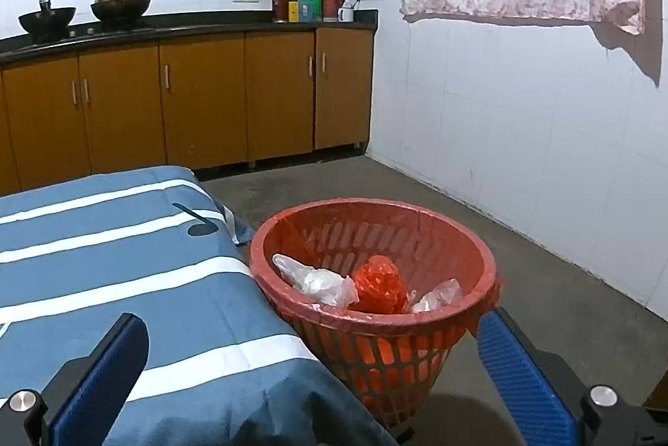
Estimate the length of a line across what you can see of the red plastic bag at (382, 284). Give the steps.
Real size ≈ 5.2 cm
Edges: (354, 284), (404, 285)
Size in pixels = √((404 - 354)² + (285 - 284)²) = 50 px
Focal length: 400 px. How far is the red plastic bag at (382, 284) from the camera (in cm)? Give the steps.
Distance = focal length · real size / size in pixels = 400 · 5.2 / 50 = 41.6 cm
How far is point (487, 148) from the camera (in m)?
1.559
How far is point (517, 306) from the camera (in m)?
1.076
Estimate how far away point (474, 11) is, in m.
1.418
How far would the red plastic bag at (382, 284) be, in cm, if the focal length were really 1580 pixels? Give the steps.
Distance = focal length · real size / size in pixels = 1580 · 5.2 / 50 = 164.3 cm
